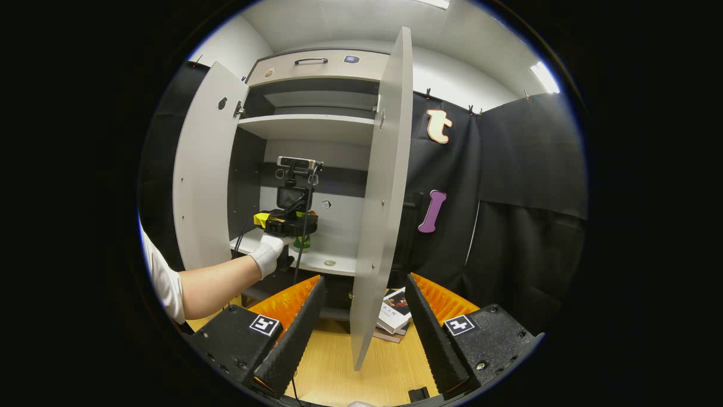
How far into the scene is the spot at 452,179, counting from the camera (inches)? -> 43.8 inches.
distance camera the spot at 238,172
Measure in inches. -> Somewhere near 19.8 inches.
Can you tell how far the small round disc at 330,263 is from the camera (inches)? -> It's 19.6 inches away.
